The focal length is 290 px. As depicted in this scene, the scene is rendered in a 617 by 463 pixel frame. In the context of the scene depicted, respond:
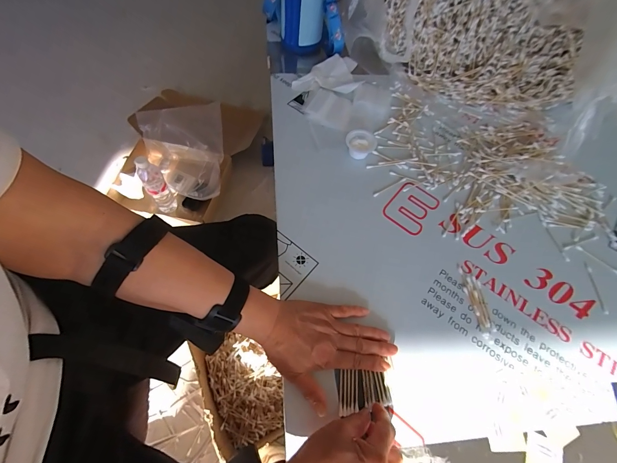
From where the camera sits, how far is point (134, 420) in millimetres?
346

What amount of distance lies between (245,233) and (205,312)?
0.203 m

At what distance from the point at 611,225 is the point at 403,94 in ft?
1.418

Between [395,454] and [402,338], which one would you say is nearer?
[395,454]

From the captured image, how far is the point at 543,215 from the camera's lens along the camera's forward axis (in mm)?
491

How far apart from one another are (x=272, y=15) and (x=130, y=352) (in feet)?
2.441

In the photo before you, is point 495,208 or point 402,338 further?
point 495,208

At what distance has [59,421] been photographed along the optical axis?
9.32 inches

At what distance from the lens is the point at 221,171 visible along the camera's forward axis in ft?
3.260

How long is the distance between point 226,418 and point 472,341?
55.5 centimetres

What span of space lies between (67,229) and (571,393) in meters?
0.580

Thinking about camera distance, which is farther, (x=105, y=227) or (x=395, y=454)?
(x=395, y=454)

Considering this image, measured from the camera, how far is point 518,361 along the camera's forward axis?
0.383m

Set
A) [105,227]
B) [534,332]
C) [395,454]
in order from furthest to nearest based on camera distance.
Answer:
[534,332]
[395,454]
[105,227]

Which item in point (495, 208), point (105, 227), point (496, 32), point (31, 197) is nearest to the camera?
point (31, 197)

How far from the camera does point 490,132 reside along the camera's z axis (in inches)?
22.35

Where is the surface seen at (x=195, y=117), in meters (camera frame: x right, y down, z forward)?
(-0.374, -0.375, 0.948)

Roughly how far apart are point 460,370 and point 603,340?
0.216 m

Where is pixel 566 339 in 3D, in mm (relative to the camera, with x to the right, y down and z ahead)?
(359, 150, 400)

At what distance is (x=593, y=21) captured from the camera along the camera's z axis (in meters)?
0.523

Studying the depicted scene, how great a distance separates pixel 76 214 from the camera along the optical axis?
0.729 feet

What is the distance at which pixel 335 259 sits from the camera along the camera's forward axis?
44.5cm

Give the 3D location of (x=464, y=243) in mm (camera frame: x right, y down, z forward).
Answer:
(248, 20, 459)
